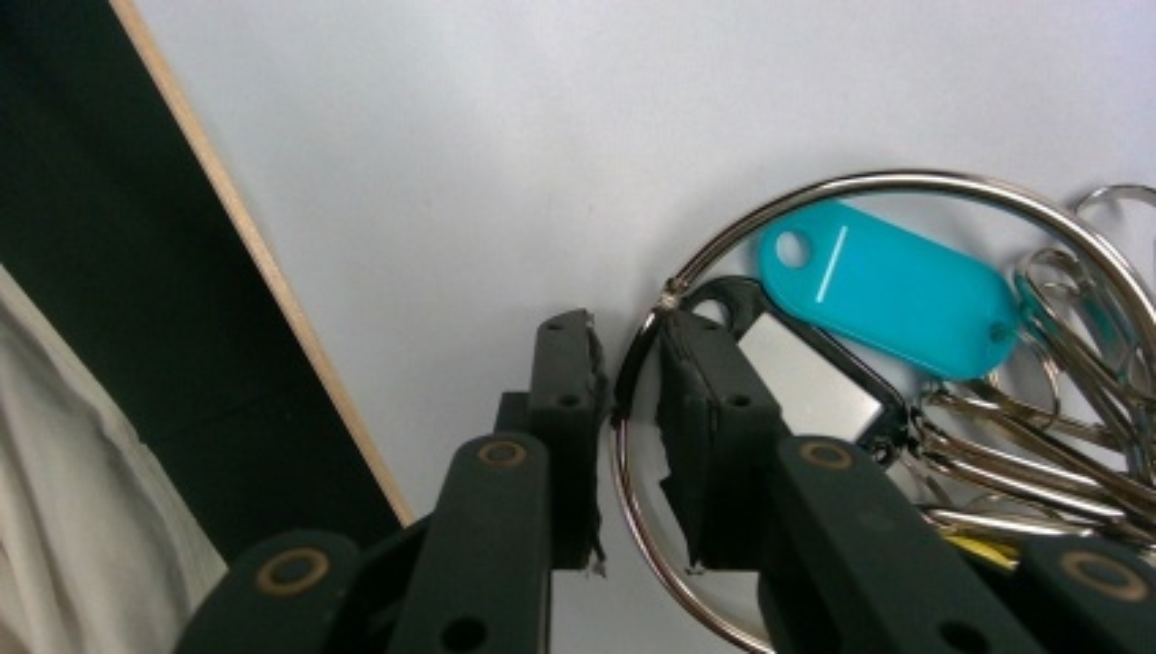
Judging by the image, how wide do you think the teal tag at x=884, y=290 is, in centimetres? Probably around 2.0 cm.
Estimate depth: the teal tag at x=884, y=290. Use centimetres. The camera is 10.0 cm from the teal tag at x=884, y=290.
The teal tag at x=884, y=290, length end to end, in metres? My estimate is 0.046 m.
